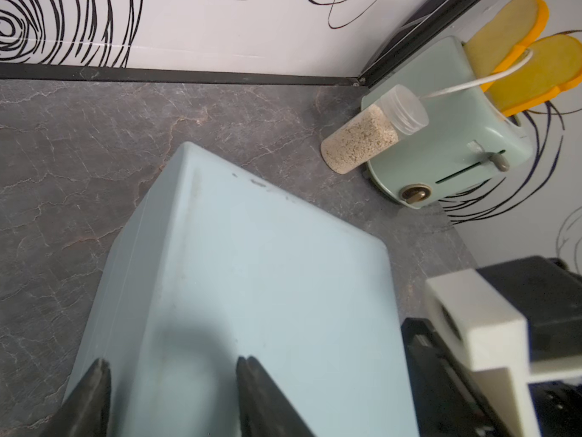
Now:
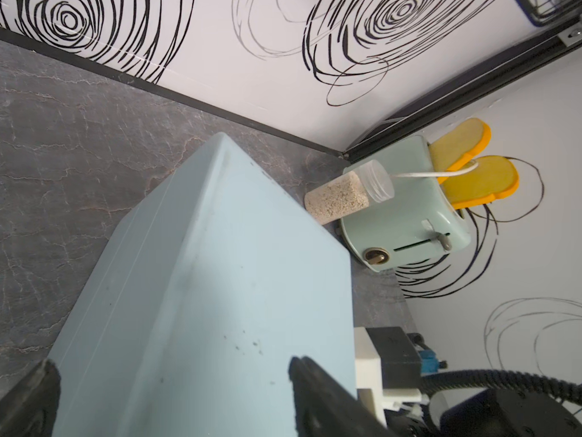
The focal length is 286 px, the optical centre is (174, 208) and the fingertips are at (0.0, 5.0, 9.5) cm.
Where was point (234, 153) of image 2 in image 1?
[207, 169]
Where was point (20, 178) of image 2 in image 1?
out of view
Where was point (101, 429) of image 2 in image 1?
out of view
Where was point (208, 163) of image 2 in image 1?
[173, 194]
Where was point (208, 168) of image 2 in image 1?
[173, 203]
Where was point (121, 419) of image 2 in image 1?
out of view
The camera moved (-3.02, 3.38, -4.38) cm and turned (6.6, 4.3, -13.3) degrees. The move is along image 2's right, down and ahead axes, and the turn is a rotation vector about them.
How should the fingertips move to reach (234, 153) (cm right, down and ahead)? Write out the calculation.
Match in image 1: (207, 169)
Lens distortion: small
Corrected for the turn = (207, 169) rotated by (-6.6, -4.3, 13.3) degrees = (190, 208)
Shift in y = 208 - 153 = 55 px
Pixels from centre = 208 - 208 = 0 px
Depth = (focal length * move down - pixels from centre * move ahead) / shift = (286 * 3.38 - 0 * (-4.38)) / 55 = (966.68 - 0) / 55 = 966.68 / 55 = 17.6 cm
Right of the camera: about 3.7 cm
Down from the camera: about -3.2 cm
Offset = (right, down, depth) - fingertips = (3.7, -3.2, 17.6) - (0.0, 5.0, 9.5) = (3.7, -8.2, 8.1) cm
Between the fingers? no
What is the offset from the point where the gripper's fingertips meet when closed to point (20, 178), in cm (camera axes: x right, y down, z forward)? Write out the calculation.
Match in image 1: out of view, so can't triangulate
Depth by eye: about 26.1 cm
Right of the camera: about -14.1 cm
Down from the camera: about -2.5 cm
Offset = (right, down, depth) - fingertips = (-14.1, -2.5, 26.1) - (0.0, 5.0, 9.5) = (-14.1, -7.5, 16.6) cm
Between the fingers? no
